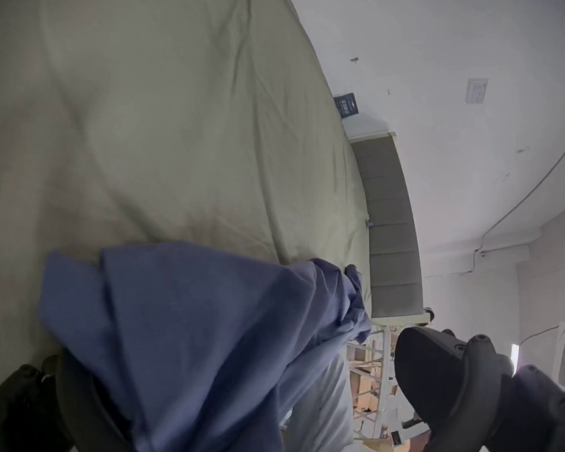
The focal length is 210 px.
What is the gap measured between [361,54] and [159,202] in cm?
121.3

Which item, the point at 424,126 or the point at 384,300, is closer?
the point at 384,300

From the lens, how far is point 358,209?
3.006ft

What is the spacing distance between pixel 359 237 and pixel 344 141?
0.447 meters

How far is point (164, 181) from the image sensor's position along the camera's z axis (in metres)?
0.105

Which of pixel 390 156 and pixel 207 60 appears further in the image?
pixel 390 156

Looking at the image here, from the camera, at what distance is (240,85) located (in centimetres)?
18.0

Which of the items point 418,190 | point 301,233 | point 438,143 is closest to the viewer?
point 301,233

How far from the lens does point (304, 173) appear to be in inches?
12.88

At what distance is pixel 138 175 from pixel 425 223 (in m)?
2.903

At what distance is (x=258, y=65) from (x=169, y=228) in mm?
234

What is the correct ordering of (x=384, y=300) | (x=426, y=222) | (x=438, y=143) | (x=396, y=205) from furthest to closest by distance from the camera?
(x=426, y=222) > (x=438, y=143) > (x=396, y=205) > (x=384, y=300)

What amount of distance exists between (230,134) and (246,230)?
8.1 centimetres

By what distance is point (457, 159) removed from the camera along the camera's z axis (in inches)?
56.36

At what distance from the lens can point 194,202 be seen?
0.412 feet

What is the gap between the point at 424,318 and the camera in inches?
33.18

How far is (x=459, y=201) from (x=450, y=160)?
3.115 ft

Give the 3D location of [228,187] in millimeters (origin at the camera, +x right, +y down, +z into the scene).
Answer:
(-41, -29, 158)

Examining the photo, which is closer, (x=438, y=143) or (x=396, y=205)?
(x=396, y=205)

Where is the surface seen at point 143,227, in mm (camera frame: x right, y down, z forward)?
(-68, 1, 91)

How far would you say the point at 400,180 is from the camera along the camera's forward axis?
1124 millimetres

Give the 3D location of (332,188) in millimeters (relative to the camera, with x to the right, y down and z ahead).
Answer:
(123, -92, 517)

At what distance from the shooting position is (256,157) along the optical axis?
0.653 ft
